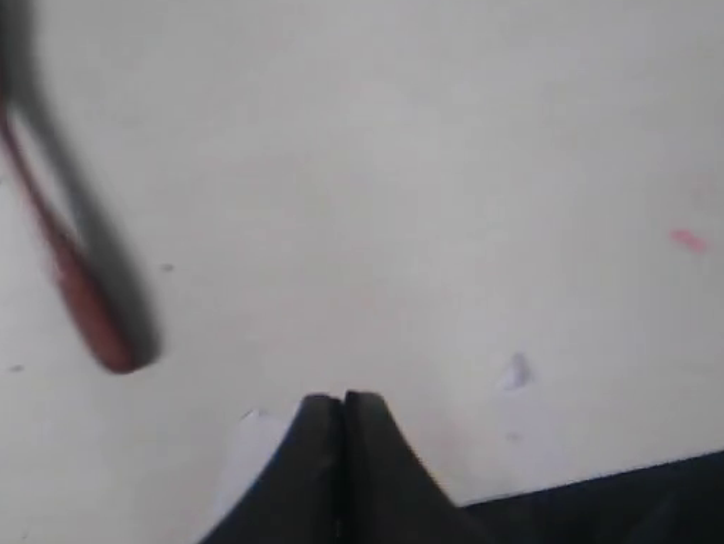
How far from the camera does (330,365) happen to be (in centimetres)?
27.2

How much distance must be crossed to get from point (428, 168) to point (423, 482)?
0.591 feet

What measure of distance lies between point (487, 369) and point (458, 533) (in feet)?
0.654

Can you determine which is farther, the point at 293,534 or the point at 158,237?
the point at 158,237

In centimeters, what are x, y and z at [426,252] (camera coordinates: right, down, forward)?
(2.4, -0.7, 26.2)

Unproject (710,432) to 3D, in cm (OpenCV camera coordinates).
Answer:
(13.5, 6.2, 27.8)

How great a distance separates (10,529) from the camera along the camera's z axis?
29.0cm

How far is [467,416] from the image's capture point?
10.92 inches

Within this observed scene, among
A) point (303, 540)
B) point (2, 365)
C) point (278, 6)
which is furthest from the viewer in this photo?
point (2, 365)

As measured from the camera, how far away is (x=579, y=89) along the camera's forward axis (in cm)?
25.0

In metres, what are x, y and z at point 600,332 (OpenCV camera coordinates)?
(0.090, 0.023, 0.269)

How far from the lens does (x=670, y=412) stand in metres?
0.276

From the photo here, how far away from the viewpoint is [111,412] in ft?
0.910

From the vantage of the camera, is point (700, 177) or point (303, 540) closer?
point (303, 540)

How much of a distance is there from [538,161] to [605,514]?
0.494 feet

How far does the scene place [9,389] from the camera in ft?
0.901

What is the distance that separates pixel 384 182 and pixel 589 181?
2.92 inches

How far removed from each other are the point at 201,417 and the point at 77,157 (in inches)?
4.32

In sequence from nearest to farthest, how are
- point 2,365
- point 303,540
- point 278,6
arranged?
1. point 303,540
2. point 278,6
3. point 2,365

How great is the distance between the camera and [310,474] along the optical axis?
0.292 ft

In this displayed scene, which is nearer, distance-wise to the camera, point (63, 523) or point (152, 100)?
point (152, 100)

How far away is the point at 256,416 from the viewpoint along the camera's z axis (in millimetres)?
278

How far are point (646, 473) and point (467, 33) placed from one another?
188 millimetres
